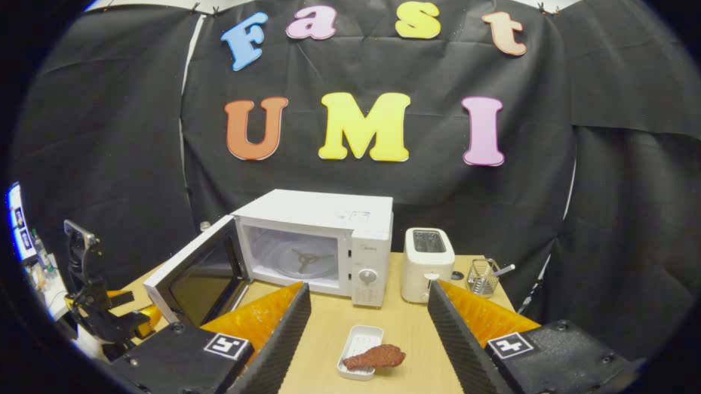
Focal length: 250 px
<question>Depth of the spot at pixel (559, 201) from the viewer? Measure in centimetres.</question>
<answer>That's 82.1 centimetres.</answer>
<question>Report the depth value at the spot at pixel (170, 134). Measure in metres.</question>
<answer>Depth: 0.908 metres.</answer>
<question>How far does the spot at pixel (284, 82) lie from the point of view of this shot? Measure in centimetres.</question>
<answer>Estimated at 93.5 centimetres.</answer>
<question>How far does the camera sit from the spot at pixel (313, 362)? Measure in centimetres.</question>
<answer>The spot at pixel (313, 362) sits about 40.3 centimetres away.</answer>
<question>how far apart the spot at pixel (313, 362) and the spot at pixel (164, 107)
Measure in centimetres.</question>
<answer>My estimate is 126.0 centimetres.</answer>
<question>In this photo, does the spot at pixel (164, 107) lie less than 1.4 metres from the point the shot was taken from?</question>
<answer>yes</answer>
